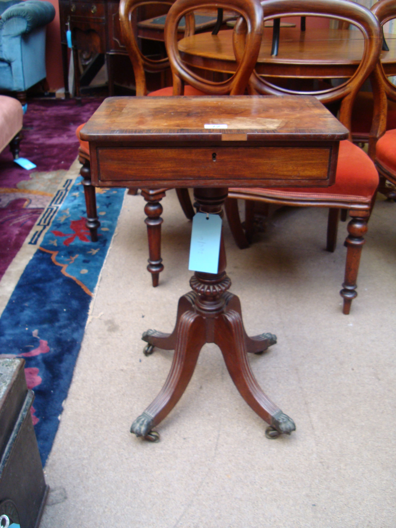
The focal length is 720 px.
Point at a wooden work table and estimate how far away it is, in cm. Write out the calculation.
Pixel: (210, 172)
Endpoints: (155, 439), (213, 96)
Span in pixels = sqrt((213 - 155)^2 + (439 - 96)^2) = 348 px
True span ≈ 66.6 cm
Depth = focal length * true span / span in pixels = 720 * 66.6 / 348 = 137.8 cm
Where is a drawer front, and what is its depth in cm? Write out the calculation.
Pixel: (215, 164)
Endpoints: (97, 164), (329, 164)
Span in pixels = 329 - 97 = 232 px
True span ≈ 43.8 cm
Depth = focal length * true span / span in pixels = 720 * 43.8 / 232 = 135.9 cm
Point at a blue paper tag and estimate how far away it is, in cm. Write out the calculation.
Pixel: (205, 243)
Endpoints: (203, 272), (207, 214)
Span in pixels = sqrt((207 - 203)^2 + (272 - 214)^2) = 58 px
True span ≈ 12.2 cm
Depth = focal length * true span / span in pixels = 720 * 12.2 / 58 = 151.4 cm
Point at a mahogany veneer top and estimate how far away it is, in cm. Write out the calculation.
Pixel: (213, 112)
Endpoints: (86, 123), (338, 121)
Span in pixels = sqrt((338 - 86)^2 + (123 - 121)^2) = 252 px
True span ≈ 49.3 cm
Depth = focal length * true span / span in pixels = 720 * 49.3 / 252 = 140.9 cm
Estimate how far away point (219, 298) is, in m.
1.62
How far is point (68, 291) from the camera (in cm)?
216.6
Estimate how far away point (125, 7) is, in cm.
212.7
